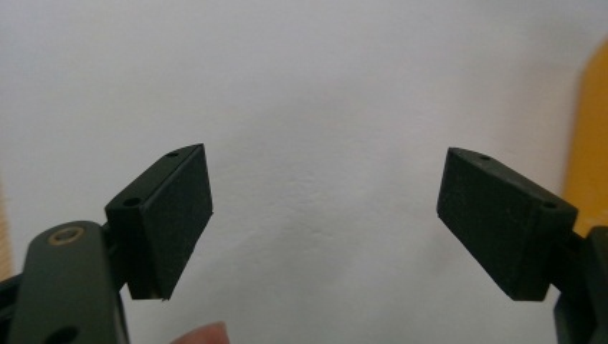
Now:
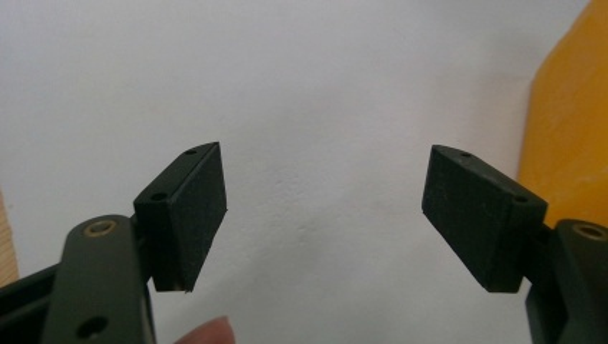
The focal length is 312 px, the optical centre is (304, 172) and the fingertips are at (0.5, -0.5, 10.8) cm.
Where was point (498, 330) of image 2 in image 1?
out of view
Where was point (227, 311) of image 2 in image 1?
[223, 317]
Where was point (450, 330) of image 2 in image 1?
out of view
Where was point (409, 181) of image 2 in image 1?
[437, 182]
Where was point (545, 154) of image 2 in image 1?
[604, 156]
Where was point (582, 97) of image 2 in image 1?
out of view
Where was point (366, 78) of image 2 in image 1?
[389, 67]
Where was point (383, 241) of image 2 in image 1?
[408, 249]
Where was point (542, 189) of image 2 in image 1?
[601, 197]
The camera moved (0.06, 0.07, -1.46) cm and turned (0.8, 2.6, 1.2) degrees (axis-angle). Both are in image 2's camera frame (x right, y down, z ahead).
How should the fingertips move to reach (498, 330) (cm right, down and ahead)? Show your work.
Match in image 1: out of view, so can't triangulate
Depth ≈ 12.2 cm
Right of the camera ≈ 7.7 cm
Down from the camera ≈ 6.3 cm
From the fingertips = (right, down, depth) - fingertips = (7.7, 6.3, 12.2) - (0.5, -0.5, 10.8) = (7.2, 6.8, 1.4) cm
Between the fingers? no
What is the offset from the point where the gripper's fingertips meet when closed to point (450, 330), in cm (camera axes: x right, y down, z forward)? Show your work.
Match in image 1: out of view, so can't triangulate
Depth ≈ 12.2 cm
Right of the camera = (x - centre x) × depth / focal length = (450 - 304) × 12.2 / 312 = 5.7 cm
Down from the camera = (y - centre y) × depth / focal length = (330 - 172) × 12.2 / 312 = 6.2 cm
From the fingertips = (right, down, depth) - fingertips = (5.7, 6.2, 12.2) - (0.5, -0.5, 10.8) = (5.2, 6.7, 1.4) cm
Between the fingers? no
